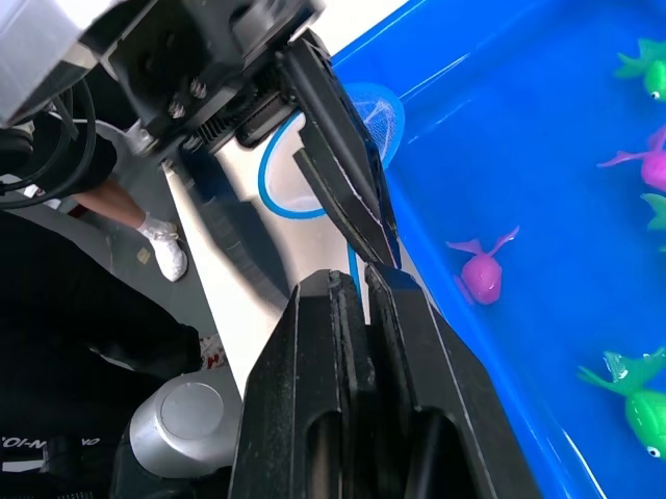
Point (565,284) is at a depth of 19 cm.
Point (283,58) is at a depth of 13 cm.
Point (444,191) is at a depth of 24 cm.
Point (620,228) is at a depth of 19 cm.
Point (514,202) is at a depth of 22 cm.
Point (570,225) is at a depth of 20 cm.
